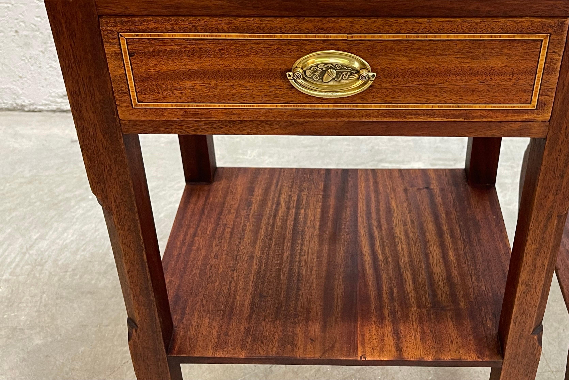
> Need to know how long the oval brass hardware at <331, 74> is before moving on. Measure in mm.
71 mm
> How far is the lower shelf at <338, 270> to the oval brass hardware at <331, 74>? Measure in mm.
370 mm
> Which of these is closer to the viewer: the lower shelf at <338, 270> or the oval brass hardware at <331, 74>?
The oval brass hardware
